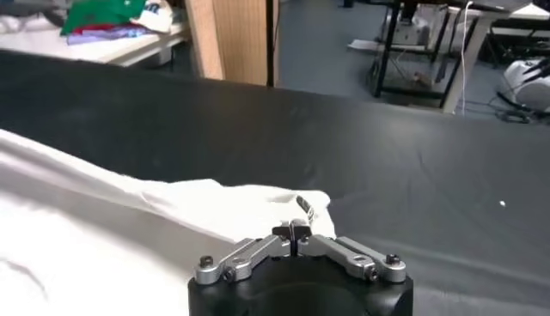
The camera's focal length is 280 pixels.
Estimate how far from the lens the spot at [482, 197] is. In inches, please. Roughly 14 inches.
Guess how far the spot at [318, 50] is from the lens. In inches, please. Roughly 125 inches.
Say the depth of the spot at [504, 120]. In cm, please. Roughly 201 centimetres.
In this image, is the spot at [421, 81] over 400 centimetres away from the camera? No.
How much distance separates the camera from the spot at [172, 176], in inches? Roughly 15 inches.
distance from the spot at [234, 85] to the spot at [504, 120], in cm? Roughly 222 centimetres.
